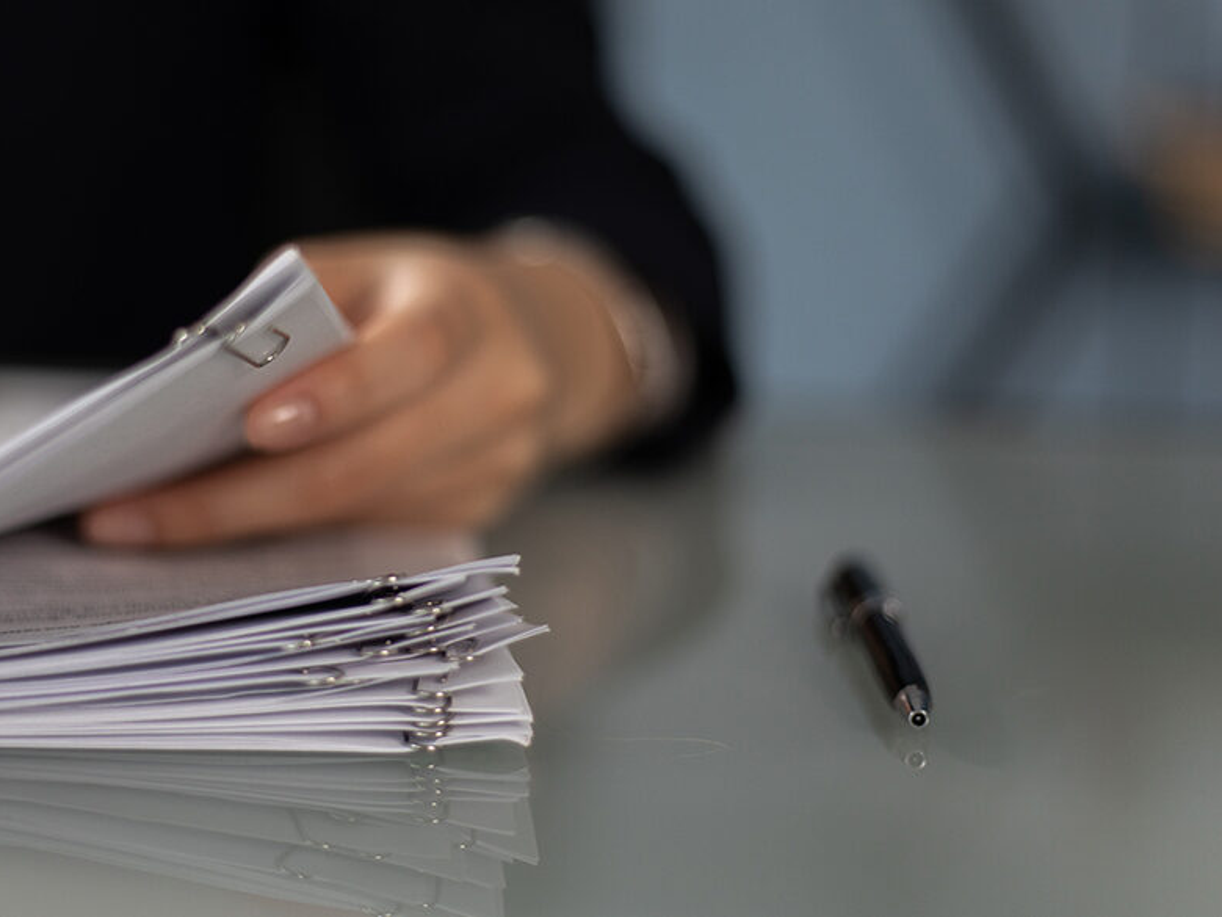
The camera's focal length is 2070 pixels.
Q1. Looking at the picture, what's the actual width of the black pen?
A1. 10 mm

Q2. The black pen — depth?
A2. 512 mm

